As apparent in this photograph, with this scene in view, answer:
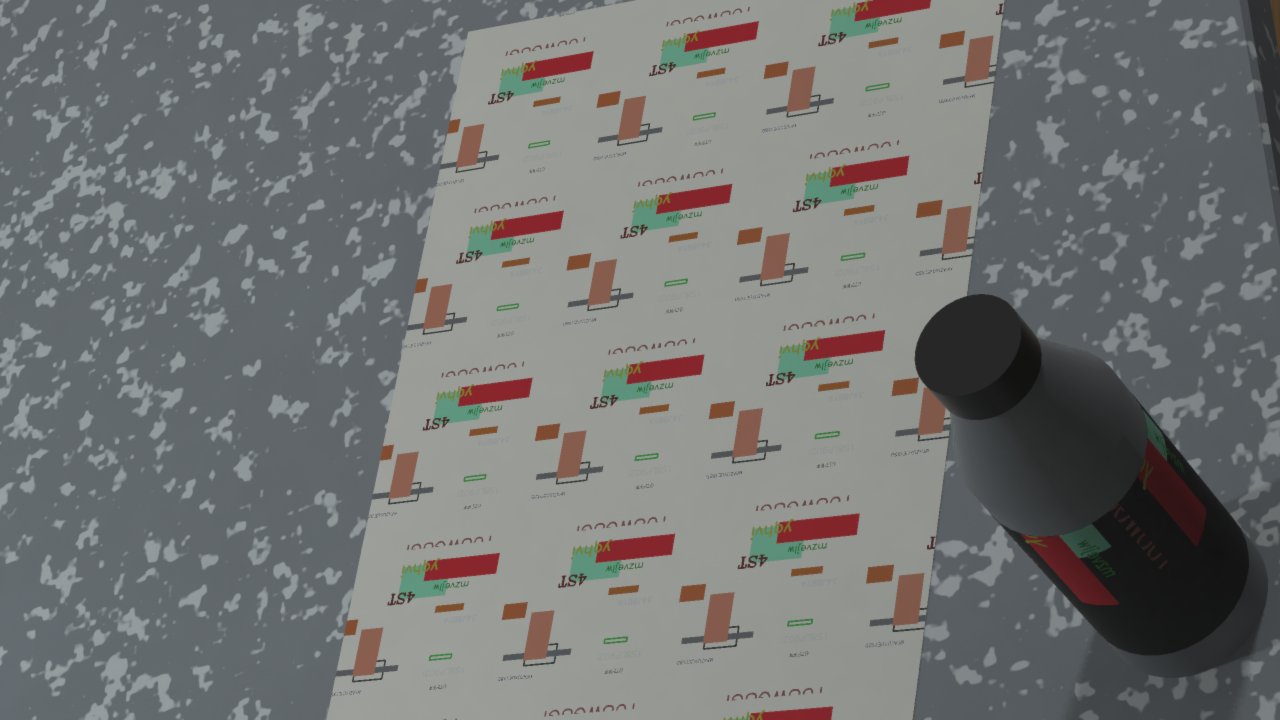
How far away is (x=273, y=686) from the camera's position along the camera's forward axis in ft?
4.148

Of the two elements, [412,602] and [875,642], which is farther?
[412,602]

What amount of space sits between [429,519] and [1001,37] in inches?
9.49

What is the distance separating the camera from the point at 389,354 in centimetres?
131.3

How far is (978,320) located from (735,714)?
0.209 meters

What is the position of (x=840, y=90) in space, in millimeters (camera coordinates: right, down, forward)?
(65, -88, 1271)

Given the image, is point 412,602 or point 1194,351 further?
point 412,602

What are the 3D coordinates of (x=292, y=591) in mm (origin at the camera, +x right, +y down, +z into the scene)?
(-114, 76, 1281)

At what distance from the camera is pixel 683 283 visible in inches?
49.73

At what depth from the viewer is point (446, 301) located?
131.1cm

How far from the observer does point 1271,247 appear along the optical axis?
3.794ft

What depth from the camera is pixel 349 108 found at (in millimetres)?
1382

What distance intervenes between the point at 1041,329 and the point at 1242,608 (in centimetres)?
13.3

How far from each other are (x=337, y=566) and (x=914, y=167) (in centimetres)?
22.9

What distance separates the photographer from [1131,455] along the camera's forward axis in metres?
1.026

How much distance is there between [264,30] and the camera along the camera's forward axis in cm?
142.5

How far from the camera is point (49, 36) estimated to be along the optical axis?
1.484 metres

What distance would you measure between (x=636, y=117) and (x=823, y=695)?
245 millimetres

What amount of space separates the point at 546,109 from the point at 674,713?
0.821 feet

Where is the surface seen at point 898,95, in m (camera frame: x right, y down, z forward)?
(0.083, -0.085, 1.258)
